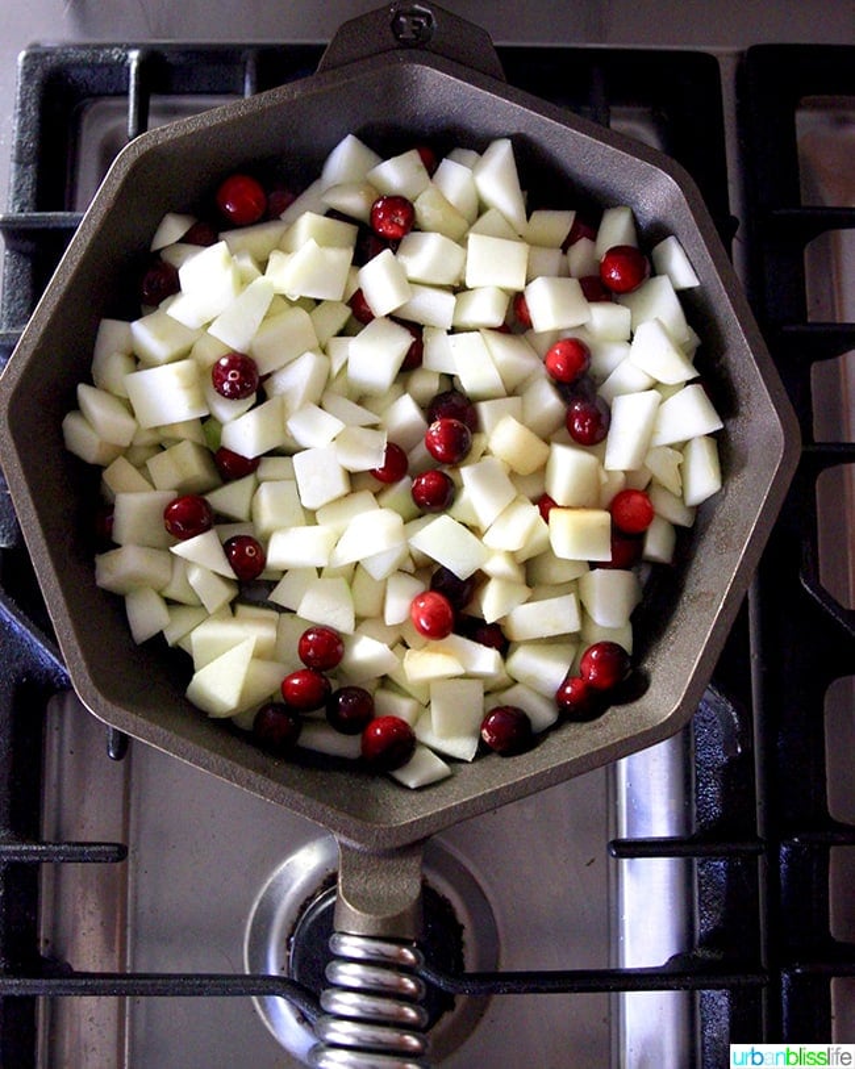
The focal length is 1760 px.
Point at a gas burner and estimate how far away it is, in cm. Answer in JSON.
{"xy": [309, 934], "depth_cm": 69.5}
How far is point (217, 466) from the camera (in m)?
0.704
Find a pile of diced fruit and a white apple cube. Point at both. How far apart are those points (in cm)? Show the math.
Pile of diced fruit: at (395, 456), depth ≈ 69.8 cm
White apple cube: at (501, 183), depth ≈ 69.7 cm
Gap across the image ≈ 11.6 cm
Depth gap = 69.8 − 69.7 = 0.1 cm
Total distance = √(gap across the image² + depth gap²) = √(11.6² + 0.1²) = 11.6 cm
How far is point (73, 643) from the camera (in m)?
0.610
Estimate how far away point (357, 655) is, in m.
0.689
